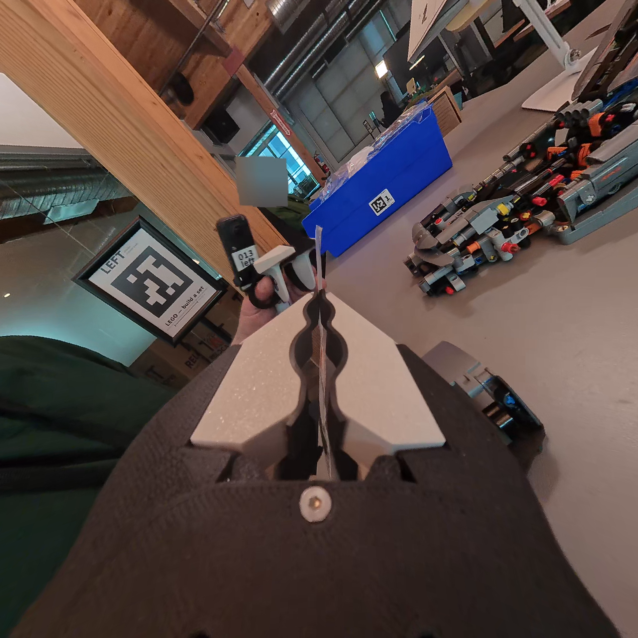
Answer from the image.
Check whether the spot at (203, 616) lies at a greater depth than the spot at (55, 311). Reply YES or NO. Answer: NO.
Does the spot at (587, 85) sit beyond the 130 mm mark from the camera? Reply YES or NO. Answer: YES.
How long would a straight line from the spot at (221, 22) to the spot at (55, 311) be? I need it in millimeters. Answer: 4767
